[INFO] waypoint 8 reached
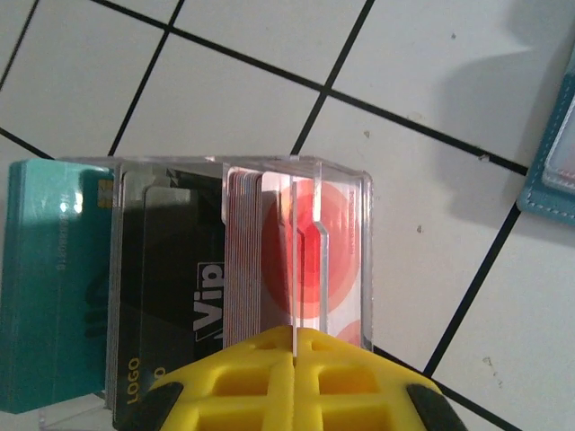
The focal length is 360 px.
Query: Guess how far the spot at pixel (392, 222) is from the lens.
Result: around 16.3 cm
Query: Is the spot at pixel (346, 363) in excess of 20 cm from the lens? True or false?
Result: false
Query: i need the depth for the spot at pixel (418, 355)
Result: around 15.7 cm
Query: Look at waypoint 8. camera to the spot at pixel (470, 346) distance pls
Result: around 15.2 cm
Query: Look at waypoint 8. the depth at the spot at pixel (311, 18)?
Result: around 17.8 cm
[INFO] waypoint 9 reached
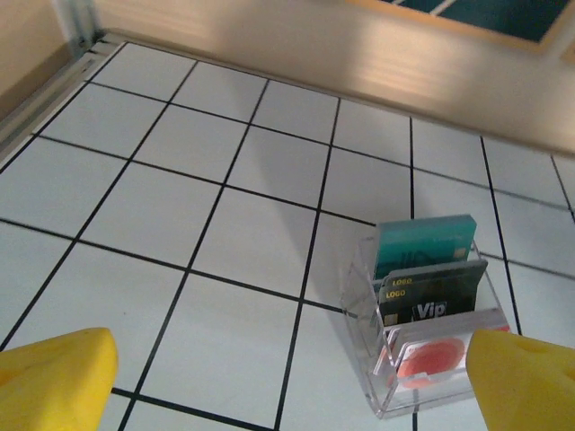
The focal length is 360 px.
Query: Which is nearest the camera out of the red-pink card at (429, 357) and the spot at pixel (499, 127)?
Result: the red-pink card at (429, 357)
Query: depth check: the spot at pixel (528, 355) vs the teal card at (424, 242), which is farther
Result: the teal card at (424, 242)
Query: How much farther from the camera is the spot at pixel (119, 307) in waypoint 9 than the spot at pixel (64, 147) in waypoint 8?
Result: 6.1 cm
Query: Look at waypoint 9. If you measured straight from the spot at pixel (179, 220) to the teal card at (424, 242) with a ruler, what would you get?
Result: around 21.4 cm
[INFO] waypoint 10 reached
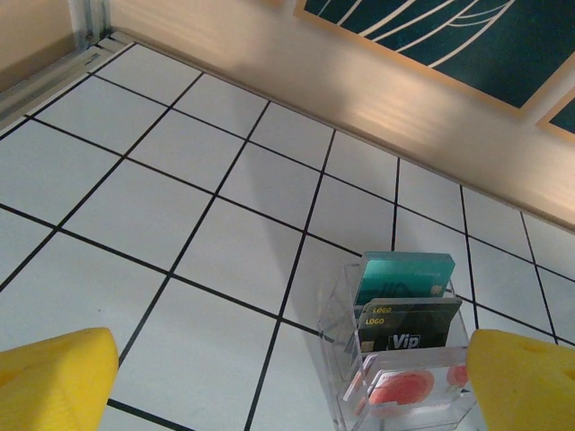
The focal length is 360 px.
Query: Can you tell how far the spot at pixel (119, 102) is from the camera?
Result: around 40.3 cm
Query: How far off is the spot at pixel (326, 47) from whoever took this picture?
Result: around 46.4 cm
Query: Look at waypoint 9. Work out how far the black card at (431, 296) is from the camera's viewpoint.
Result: around 26.4 cm
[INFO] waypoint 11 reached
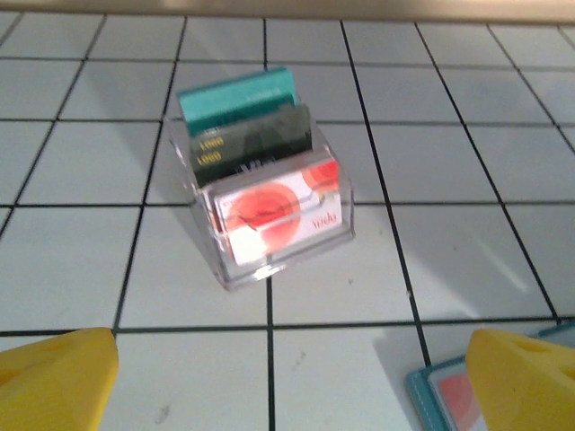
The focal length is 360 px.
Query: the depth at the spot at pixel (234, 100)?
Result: around 25.2 cm
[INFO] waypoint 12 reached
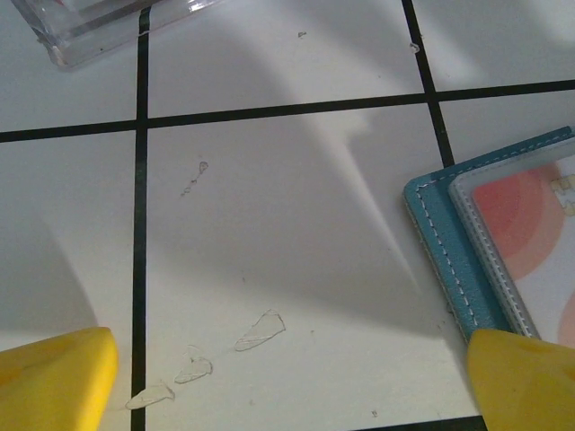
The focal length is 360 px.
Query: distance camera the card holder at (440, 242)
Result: around 10.3 cm
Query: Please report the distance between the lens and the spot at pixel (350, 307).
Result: around 10.2 cm
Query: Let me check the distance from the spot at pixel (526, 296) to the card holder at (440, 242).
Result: around 2.5 cm
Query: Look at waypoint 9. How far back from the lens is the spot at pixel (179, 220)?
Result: around 32.9 cm
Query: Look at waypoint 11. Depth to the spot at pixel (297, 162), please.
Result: around 23.8 cm
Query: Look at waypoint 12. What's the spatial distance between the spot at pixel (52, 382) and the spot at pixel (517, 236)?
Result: around 11.8 cm
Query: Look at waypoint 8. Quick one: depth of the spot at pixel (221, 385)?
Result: around 7.1 cm
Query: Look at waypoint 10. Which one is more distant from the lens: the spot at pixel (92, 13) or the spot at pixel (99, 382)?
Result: the spot at pixel (92, 13)
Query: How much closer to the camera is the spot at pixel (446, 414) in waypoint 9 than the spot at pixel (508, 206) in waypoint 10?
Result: 25.1 cm
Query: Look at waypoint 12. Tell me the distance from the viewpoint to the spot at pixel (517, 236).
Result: around 9.9 cm
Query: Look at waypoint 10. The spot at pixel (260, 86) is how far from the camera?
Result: around 52.3 cm
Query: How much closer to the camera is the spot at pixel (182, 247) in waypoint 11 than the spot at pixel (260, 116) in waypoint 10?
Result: 20.4 cm
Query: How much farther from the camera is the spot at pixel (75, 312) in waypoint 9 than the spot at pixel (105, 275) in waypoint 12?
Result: 16.1 cm
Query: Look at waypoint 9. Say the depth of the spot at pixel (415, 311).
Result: around 26.3 cm
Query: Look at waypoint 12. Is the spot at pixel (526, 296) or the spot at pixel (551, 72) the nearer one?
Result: the spot at pixel (526, 296)
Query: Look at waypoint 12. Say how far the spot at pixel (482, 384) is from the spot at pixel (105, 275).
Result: around 10.7 cm
